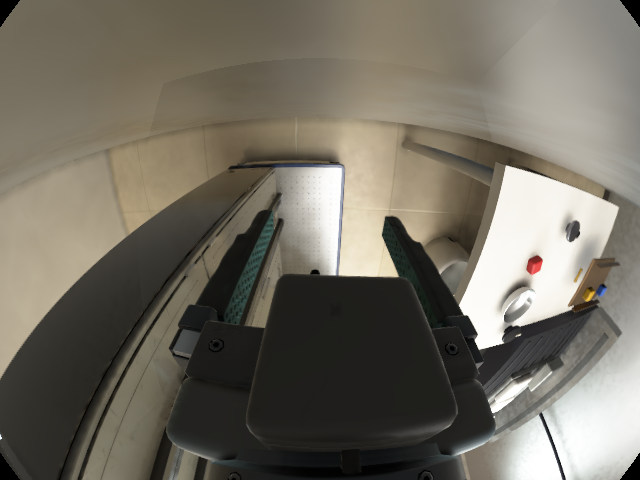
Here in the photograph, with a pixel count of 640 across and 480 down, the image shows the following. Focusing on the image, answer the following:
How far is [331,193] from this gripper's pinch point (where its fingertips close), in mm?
998

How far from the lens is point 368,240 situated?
1449 millimetres

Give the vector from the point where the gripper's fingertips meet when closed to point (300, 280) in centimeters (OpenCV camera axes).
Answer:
(-1.1, 2.1, -11.9)

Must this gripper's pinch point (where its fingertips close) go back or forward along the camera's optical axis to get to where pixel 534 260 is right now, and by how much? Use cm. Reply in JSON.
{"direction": "forward", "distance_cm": 31.6}

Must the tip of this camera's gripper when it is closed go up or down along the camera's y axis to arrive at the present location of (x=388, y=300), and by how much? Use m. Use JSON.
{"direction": "down", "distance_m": 0.025}

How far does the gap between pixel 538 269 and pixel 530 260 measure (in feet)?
0.155

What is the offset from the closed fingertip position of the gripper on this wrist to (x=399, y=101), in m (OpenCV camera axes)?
(0.097, -0.168, 0.084)

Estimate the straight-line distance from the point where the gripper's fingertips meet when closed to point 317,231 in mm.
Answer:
1076

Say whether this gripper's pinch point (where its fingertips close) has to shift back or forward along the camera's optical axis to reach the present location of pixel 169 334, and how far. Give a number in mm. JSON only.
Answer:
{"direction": "forward", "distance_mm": 102}

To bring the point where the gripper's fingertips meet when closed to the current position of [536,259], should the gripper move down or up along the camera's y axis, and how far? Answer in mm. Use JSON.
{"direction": "down", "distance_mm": 72}

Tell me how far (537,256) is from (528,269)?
51mm

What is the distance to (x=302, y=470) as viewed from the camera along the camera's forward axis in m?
0.024

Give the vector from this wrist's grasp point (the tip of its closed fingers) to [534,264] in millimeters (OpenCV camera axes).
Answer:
(633, 86, 309)

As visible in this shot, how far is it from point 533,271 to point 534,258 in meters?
0.040

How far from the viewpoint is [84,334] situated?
17.6 cm

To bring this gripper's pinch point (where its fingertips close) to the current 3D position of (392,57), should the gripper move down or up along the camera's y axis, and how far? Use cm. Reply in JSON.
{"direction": "up", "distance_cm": 7.8}

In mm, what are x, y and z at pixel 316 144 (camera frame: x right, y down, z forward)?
(-19, -512, 1171)

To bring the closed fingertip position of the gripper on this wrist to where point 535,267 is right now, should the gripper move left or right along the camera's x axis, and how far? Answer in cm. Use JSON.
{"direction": "right", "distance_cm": 64.3}

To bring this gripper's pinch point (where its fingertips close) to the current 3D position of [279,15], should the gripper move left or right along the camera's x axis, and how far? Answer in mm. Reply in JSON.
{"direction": "left", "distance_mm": 19}

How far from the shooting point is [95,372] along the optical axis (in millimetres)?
140
